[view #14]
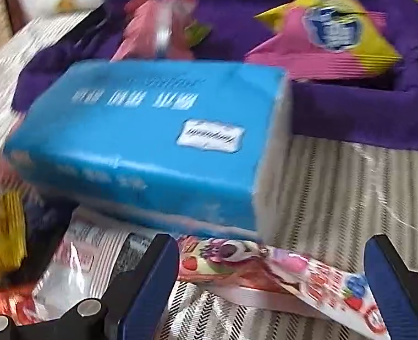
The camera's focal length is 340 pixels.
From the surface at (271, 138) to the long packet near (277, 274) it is 58 millimeters.
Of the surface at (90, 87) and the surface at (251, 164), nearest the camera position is the surface at (251, 164).
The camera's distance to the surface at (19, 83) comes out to 279 millimeters.
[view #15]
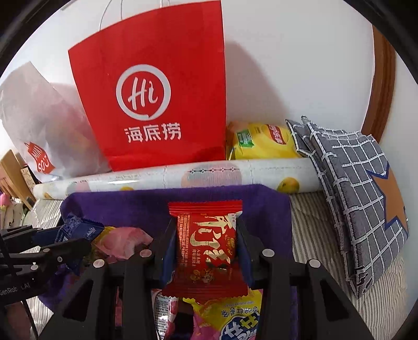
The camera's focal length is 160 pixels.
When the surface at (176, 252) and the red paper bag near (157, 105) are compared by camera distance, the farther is the red paper bag near (157, 105).
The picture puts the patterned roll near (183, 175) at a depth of 222 millimeters.
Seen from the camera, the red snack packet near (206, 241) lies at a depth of 97 millimeters.
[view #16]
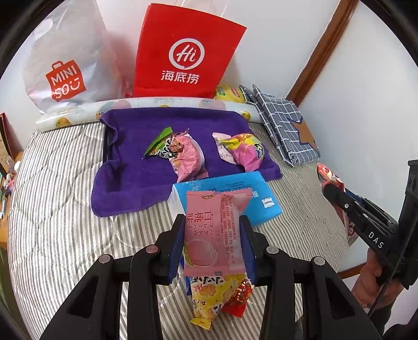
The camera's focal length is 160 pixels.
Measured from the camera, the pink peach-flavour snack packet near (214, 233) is 103 millimeters away.
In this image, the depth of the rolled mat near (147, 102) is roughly 308 millimeters.
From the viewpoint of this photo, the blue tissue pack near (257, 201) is 229 millimeters away.
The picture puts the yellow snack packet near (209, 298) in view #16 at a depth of 131 millimeters.
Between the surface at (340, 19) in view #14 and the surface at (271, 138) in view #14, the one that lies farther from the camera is the surface at (340, 19) in view #14.
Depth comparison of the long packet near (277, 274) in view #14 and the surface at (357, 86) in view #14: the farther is the surface at (357, 86) in view #14.
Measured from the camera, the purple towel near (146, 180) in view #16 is 248 millimeters away.
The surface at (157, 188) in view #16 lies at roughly 212 millimeters from the camera.
